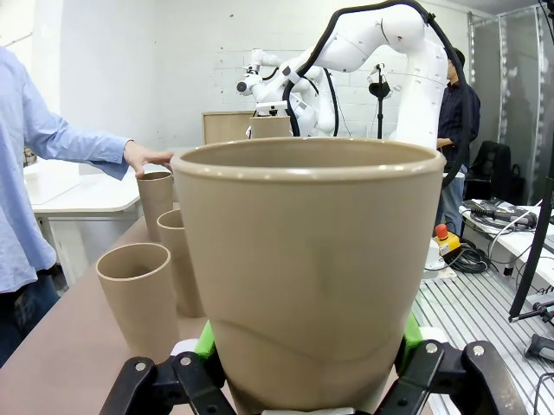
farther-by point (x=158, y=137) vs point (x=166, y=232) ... 2.696 m
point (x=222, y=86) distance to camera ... 3.143 m
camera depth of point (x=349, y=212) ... 0.063 m
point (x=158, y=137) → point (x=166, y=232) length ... 3.038 m
